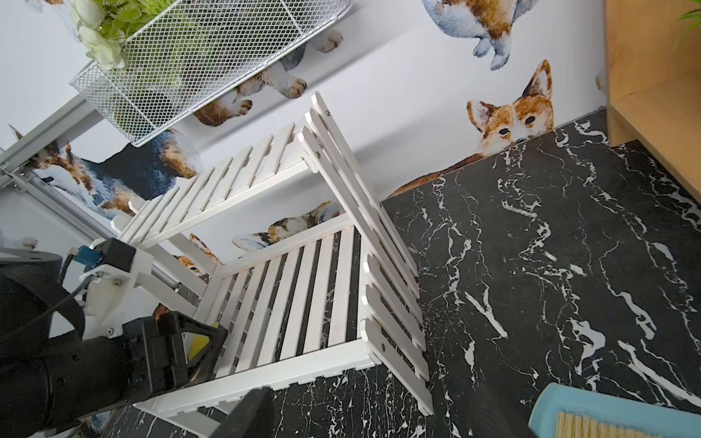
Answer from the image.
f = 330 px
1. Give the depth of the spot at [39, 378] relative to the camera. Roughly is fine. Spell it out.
ten inches
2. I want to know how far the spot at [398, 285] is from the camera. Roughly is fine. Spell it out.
sixteen inches
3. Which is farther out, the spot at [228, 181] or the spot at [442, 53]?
the spot at [442, 53]
